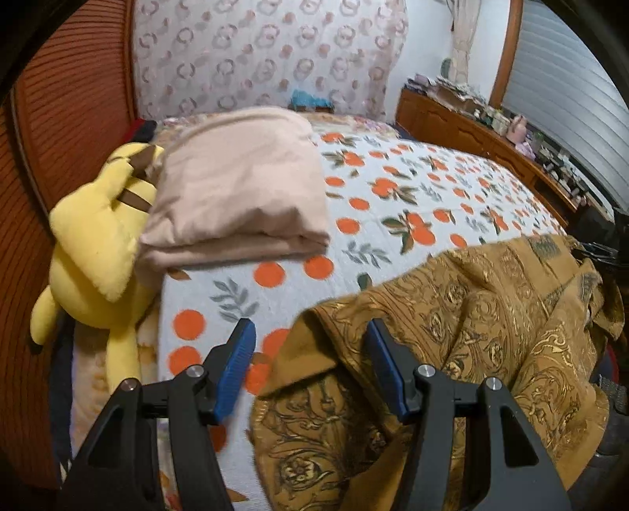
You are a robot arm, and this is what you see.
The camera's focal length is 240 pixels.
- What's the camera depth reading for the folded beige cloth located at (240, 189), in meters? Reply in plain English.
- In this image, the depth of the folded beige cloth located at (240, 189) is roughly 0.159m.
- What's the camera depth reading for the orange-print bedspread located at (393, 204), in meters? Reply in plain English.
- In this image, the depth of the orange-print bedspread located at (393, 204) is roughly 0.228m.
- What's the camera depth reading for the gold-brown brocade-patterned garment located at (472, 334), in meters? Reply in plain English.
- In this image, the depth of the gold-brown brocade-patterned garment located at (472, 334) is roughly 0.110m.
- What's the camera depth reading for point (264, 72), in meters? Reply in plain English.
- In this image, the depth of point (264, 72) is roughly 1.444m.
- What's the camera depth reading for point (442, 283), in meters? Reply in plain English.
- In this image, the depth of point (442, 283) is roughly 0.148m.
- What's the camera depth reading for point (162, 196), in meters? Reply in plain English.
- In this image, the depth of point (162, 196) is roughly 0.169m.
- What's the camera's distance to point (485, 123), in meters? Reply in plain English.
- The distance from the camera to point (485, 123) is 1.285m.
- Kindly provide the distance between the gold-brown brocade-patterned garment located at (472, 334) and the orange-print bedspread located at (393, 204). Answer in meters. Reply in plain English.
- The distance of the gold-brown brocade-patterned garment located at (472, 334) from the orange-print bedspread located at (393, 204) is about 0.153m.
